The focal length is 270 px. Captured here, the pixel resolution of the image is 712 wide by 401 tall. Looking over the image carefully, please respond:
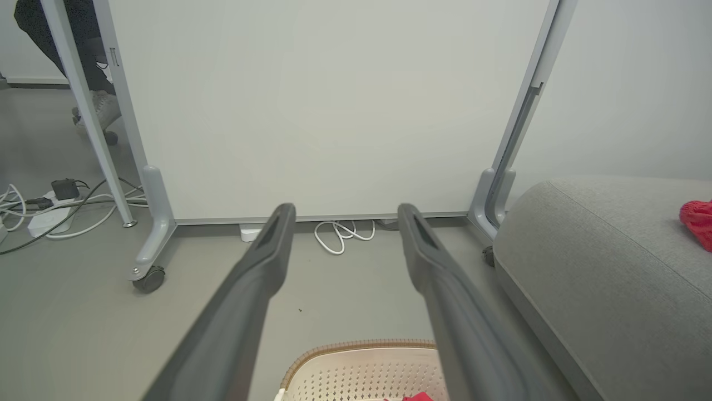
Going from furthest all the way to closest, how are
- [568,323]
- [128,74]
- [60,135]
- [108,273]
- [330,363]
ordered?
[60,135]
[108,273]
[128,74]
[568,323]
[330,363]

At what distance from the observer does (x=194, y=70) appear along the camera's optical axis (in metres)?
0.581

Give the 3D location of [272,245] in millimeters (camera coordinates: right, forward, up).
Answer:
(-26, 85, -17)

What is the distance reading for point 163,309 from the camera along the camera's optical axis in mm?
597

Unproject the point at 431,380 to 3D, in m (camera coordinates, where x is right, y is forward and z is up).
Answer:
(0.126, 0.439, -0.310)

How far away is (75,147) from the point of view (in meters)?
1.245

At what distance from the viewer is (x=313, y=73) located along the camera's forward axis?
2.050 ft

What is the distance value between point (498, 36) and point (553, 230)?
1.562 ft

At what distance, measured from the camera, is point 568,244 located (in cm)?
48.0

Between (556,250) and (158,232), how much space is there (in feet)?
3.011

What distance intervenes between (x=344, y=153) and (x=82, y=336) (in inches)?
27.59

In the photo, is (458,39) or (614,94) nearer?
(458,39)

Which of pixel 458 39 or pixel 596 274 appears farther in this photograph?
pixel 458 39

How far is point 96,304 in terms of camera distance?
588 millimetres

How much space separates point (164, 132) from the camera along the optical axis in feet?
2.084

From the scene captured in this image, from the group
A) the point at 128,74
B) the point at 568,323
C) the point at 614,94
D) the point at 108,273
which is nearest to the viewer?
the point at 568,323

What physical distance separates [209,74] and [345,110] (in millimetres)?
314

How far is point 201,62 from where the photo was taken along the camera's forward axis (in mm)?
576

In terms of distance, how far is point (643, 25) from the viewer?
0.678 m

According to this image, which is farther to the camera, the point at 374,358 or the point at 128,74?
the point at 128,74

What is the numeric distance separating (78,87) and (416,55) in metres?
0.847

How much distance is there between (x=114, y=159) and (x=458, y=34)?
5.041 feet

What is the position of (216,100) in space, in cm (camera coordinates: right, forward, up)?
(-32.1, 61.9, 21.2)
